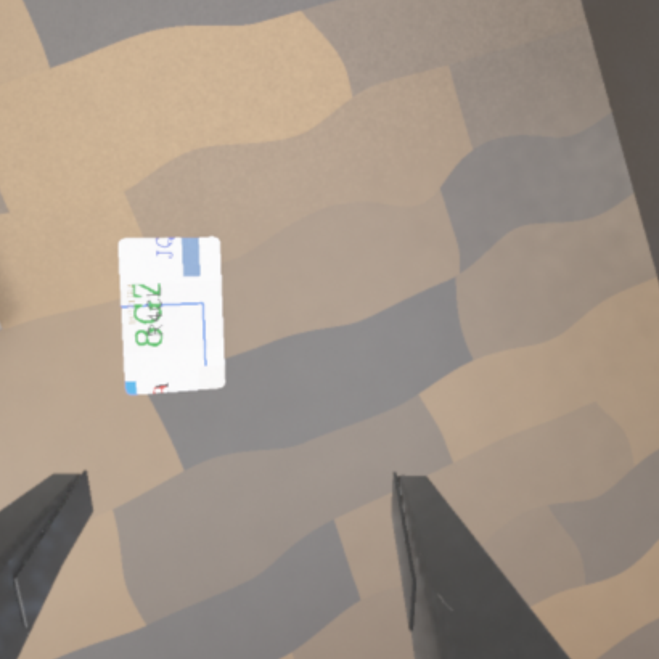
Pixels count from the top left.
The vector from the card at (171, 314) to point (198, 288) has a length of 21 mm.
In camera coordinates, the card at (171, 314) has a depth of 309 mm.
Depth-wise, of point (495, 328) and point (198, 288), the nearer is point (198, 288).
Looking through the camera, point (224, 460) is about 328 mm away.
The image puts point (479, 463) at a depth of 370 mm.
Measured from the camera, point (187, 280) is 309 mm away.
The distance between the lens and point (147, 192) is 299 mm.
